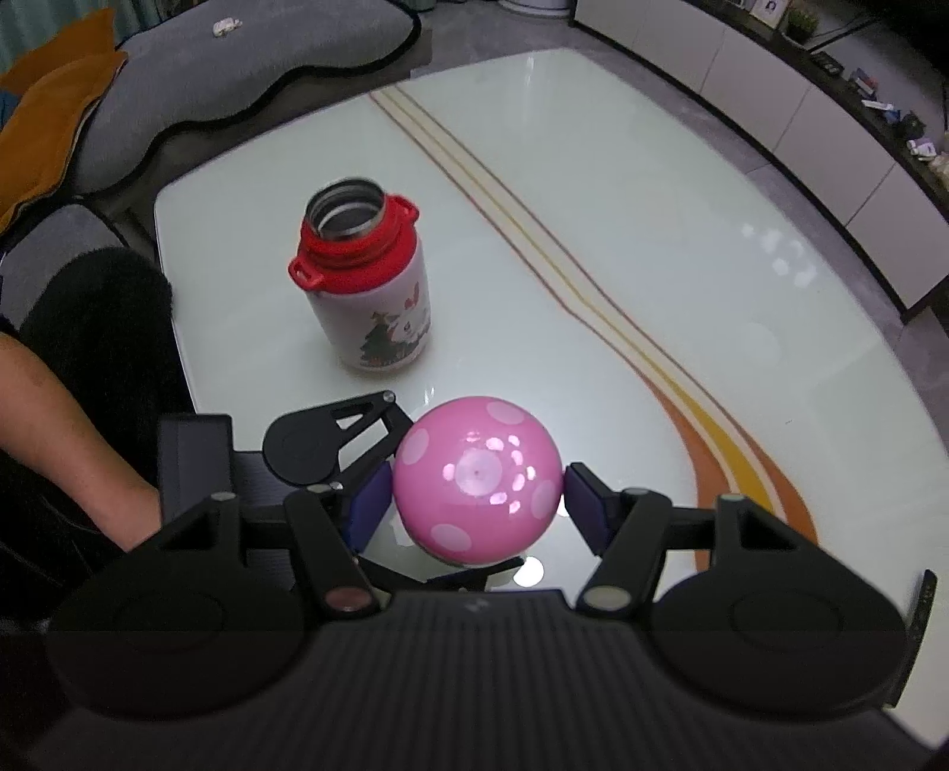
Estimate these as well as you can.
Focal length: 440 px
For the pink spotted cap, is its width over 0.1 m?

No.

